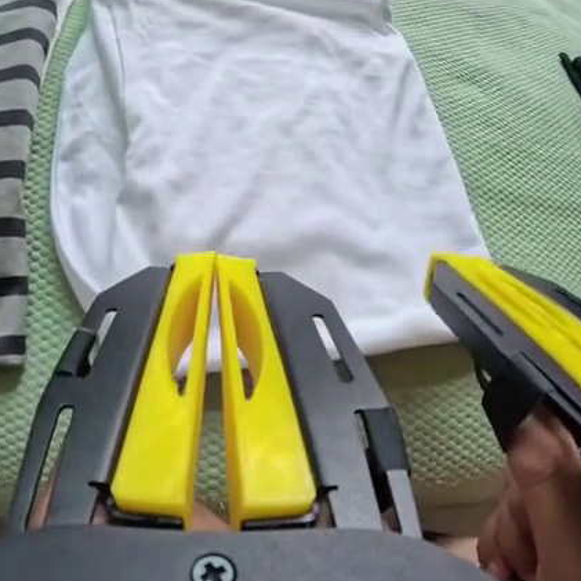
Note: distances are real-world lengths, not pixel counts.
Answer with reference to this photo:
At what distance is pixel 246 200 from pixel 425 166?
0.548ft

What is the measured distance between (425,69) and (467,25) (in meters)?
0.166

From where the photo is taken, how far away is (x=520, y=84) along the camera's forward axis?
41.6cm

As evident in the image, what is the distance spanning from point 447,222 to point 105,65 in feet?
1.047

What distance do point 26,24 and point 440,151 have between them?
375mm

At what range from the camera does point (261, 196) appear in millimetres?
283

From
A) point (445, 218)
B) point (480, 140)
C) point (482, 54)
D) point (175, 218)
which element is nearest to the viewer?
point (175, 218)

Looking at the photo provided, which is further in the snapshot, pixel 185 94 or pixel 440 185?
pixel 440 185

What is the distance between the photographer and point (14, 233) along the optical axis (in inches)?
8.16

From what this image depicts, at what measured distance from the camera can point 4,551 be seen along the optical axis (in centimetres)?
4.1

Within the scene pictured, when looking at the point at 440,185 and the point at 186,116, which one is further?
the point at 440,185

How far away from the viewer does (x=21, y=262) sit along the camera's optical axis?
0.695ft

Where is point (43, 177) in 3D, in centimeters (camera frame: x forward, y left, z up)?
(24.4, 18.4, 8.7)

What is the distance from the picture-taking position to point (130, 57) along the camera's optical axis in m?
0.269

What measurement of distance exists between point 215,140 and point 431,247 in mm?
191

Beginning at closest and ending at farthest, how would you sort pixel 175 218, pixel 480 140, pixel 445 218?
pixel 175 218 < pixel 445 218 < pixel 480 140

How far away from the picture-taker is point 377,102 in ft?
1.100

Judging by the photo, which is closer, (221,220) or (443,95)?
(221,220)

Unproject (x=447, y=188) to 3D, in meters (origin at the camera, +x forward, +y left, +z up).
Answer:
(0.326, -0.142, 0.088)

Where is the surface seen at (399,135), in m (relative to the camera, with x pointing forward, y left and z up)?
(0.329, -0.102, 0.137)

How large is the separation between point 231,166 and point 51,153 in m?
0.143

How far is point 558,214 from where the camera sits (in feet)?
1.186

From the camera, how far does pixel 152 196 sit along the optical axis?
25.9cm
